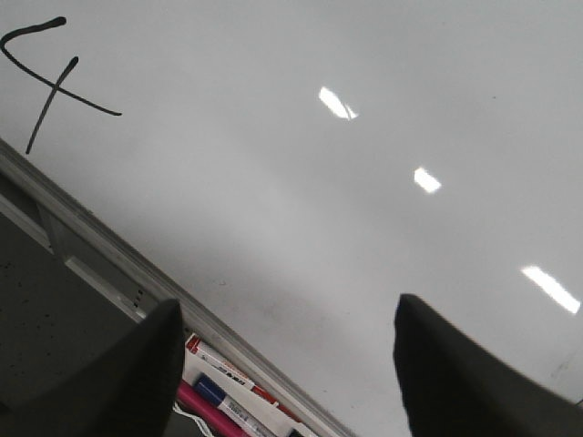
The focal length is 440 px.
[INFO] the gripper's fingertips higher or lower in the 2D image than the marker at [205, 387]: Higher.
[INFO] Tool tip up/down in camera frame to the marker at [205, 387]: Down.
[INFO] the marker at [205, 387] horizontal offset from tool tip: Left 0.088 metres.
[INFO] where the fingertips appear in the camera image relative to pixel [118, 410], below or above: Above.
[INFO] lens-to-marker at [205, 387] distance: 0.458 metres.
